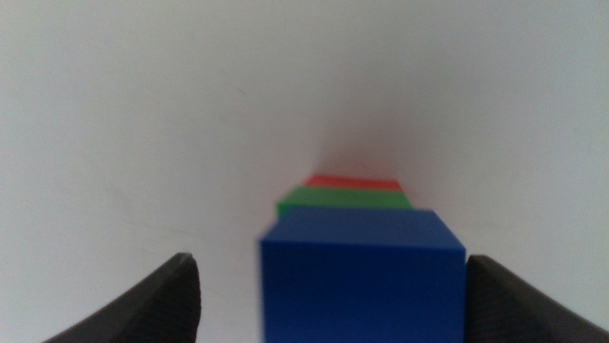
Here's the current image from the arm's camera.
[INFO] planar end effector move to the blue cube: right 1cm, up 1cm
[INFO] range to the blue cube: 11cm
